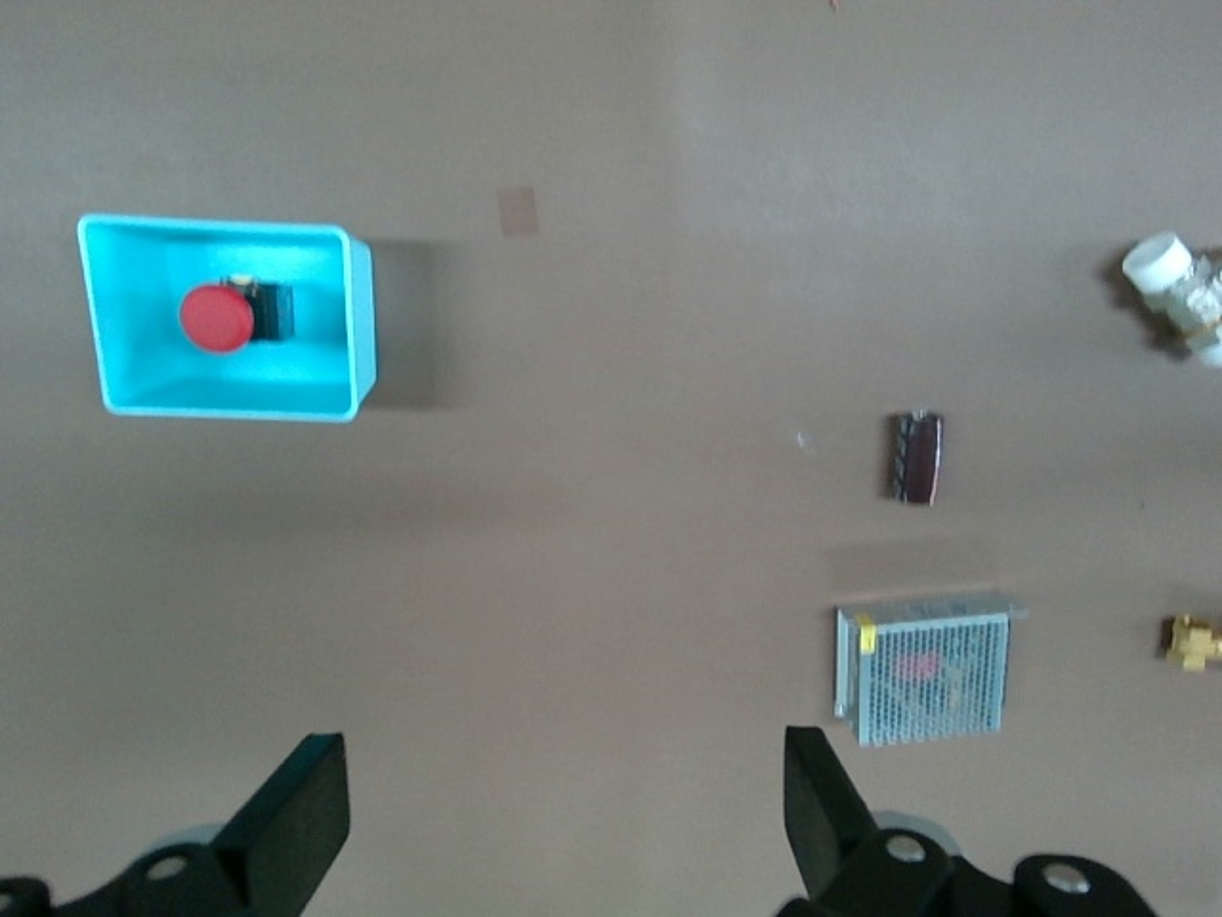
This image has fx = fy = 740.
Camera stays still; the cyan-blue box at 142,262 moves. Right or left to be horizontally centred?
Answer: right
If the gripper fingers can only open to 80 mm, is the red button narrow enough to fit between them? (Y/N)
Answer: Y
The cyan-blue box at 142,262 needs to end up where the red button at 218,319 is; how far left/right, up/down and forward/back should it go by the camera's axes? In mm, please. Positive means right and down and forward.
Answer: (66, 42, -37)
